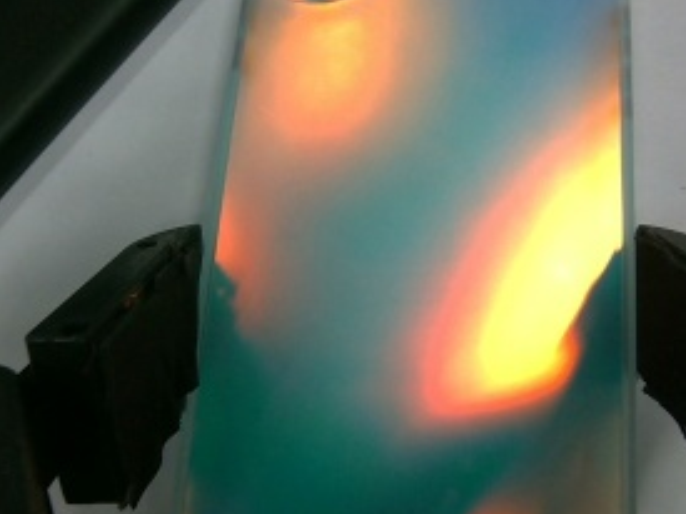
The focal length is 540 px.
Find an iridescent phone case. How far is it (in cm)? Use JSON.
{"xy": [412, 412], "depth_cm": 8.7}
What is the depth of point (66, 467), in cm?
6.4
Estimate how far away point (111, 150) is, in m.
0.11
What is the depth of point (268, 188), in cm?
9.4
